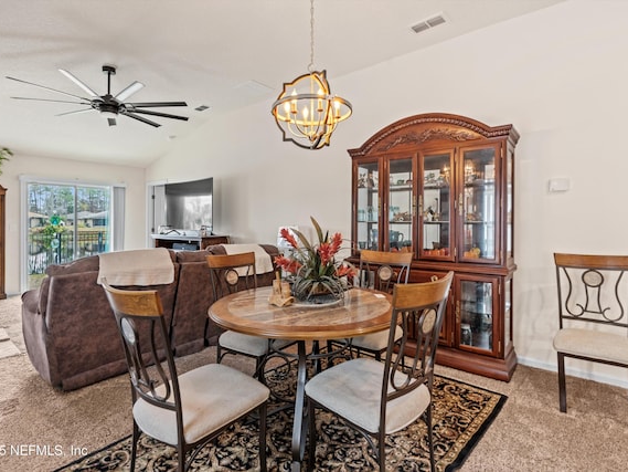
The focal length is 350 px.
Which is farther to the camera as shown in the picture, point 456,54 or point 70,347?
point 456,54

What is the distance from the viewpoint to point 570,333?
2398mm

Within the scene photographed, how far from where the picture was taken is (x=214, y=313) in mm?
1851

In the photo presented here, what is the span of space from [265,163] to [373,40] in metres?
2.46

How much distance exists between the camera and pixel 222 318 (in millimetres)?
1737

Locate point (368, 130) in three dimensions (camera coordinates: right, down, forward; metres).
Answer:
(0.65, -1.26, 4.13)

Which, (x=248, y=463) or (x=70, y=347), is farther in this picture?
(x=70, y=347)

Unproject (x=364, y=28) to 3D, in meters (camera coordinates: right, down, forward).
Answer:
(0.49, -1.99, 3.30)

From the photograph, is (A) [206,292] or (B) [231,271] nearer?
(B) [231,271]

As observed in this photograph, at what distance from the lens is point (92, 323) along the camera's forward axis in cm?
262

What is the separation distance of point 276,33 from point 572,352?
3637 millimetres

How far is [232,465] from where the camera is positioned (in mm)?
1772

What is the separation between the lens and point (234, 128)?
5.83 meters

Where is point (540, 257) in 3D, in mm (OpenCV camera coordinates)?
(1965, 181, 2967)

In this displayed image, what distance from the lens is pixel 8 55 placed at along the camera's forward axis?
11.7 ft

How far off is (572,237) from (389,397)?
2.38 metres

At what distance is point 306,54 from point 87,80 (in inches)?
106

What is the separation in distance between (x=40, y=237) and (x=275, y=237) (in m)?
4.71

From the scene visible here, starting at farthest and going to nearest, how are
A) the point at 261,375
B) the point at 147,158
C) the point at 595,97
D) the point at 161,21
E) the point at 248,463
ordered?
the point at 147,158, the point at 161,21, the point at 595,97, the point at 261,375, the point at 248,463

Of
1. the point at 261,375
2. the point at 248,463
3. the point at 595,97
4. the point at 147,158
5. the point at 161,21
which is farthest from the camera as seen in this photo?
the point at 147,158

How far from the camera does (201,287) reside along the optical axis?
10.5ft

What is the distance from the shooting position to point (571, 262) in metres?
2.66

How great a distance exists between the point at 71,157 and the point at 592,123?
26.2 ft
